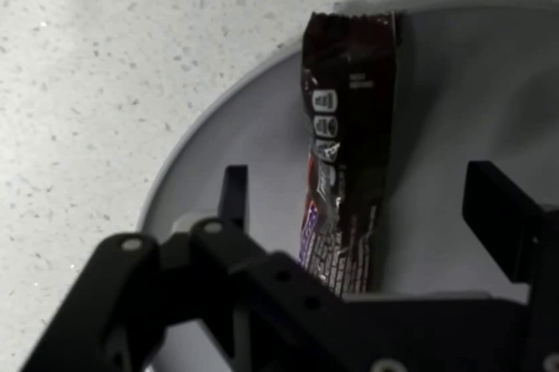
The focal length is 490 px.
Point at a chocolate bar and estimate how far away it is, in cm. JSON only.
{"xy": [350, 159], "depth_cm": 16.1}
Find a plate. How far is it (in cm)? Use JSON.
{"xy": [437, 253], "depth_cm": 21.1}
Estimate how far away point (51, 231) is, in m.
0.222
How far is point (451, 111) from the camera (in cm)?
18.6
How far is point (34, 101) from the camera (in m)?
0.198
